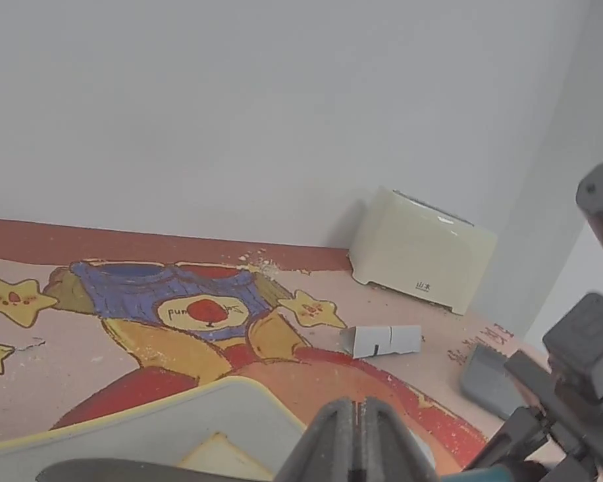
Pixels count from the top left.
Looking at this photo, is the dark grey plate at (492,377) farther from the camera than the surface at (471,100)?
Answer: No
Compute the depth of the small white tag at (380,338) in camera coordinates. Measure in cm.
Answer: 36.0 cm
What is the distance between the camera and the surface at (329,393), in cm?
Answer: 28.1 cm
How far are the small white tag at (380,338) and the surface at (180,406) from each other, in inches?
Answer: 8.7 in
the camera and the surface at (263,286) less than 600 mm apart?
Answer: Yes
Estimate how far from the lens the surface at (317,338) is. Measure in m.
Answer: 0.358 m
